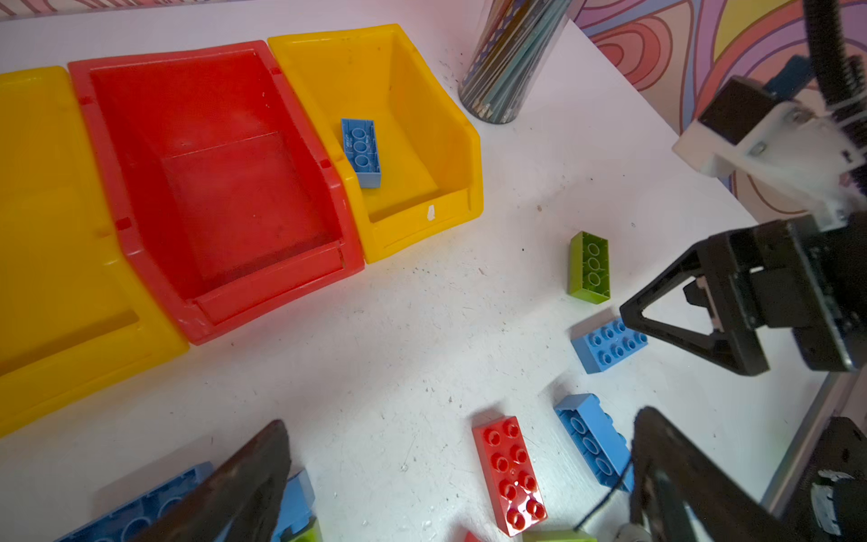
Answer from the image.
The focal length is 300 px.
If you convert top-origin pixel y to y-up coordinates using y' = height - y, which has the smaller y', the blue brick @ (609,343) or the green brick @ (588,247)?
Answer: the blue brick
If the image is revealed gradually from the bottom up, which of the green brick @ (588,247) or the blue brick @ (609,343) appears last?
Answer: the green brick
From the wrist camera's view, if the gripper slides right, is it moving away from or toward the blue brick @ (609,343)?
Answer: toward
